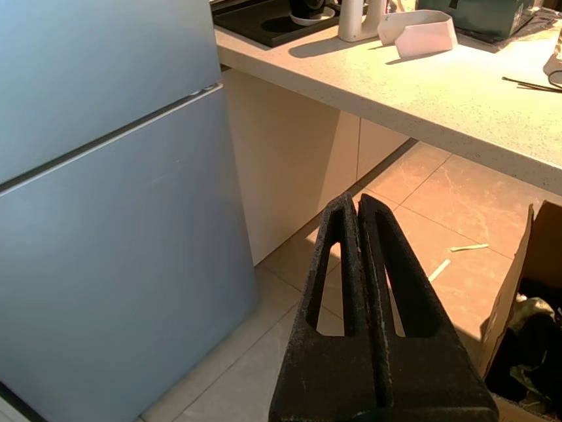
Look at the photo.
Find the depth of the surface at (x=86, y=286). About 83.2 centimetres
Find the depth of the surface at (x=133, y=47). About 70.2 centimetres
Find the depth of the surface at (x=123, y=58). About 70.0 centimetres
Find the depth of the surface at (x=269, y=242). About 136.9 centimetres
